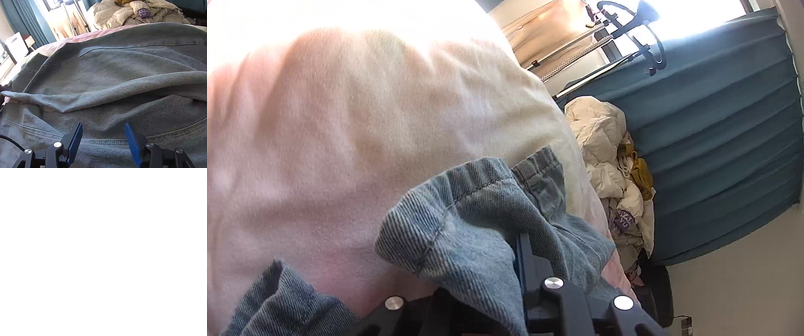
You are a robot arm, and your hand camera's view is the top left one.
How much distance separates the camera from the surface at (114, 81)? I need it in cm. Roughly 18.7 cm.
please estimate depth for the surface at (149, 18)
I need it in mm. Roughly 641 mm.
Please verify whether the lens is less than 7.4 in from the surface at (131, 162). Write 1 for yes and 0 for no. 1
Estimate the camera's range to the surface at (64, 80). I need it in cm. Roughly 24.1 cm.
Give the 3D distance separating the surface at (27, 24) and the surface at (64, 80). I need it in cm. Roughly 175.8 cm.
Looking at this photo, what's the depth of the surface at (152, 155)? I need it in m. Roughly 0.057 m.
